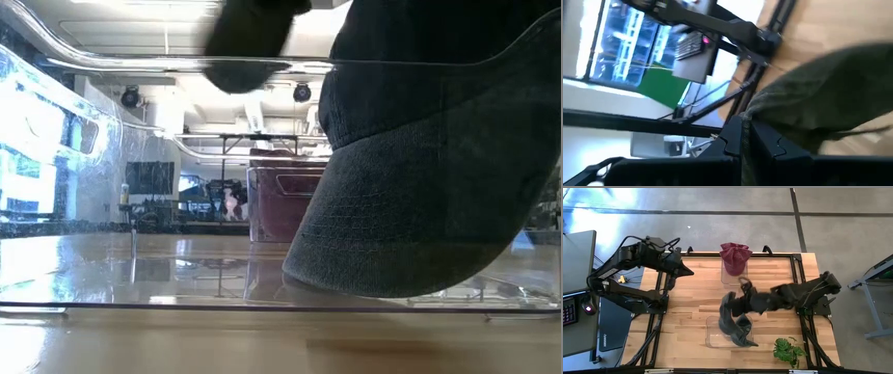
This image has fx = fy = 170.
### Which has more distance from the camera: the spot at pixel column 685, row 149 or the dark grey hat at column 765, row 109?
The spot at pixel column 685, row 149.

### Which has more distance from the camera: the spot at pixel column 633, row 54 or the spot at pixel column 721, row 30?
The spot at pixel column 633, row 54.

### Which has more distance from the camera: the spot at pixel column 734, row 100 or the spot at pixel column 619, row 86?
The spot at pixel column 619, row 86.

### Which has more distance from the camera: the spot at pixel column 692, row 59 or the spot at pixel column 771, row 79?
The spot at pixel column 692, row 59.

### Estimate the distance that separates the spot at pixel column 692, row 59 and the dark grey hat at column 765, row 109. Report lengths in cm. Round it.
It's about 109 centimeters.

